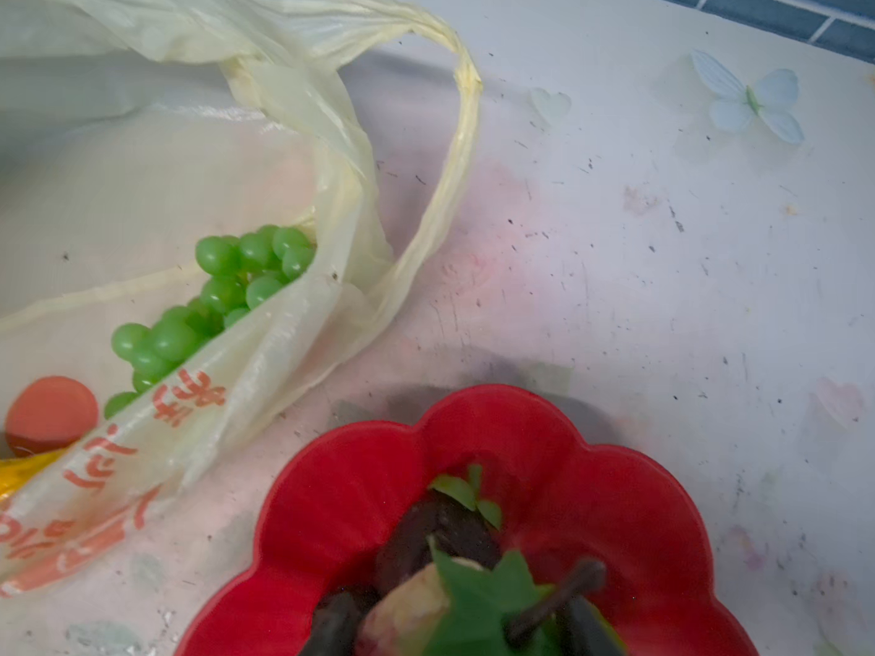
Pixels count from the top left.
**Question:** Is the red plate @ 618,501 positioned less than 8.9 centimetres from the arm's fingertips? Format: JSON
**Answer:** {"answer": false}

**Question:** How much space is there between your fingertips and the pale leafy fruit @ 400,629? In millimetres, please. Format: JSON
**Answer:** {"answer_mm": 21}

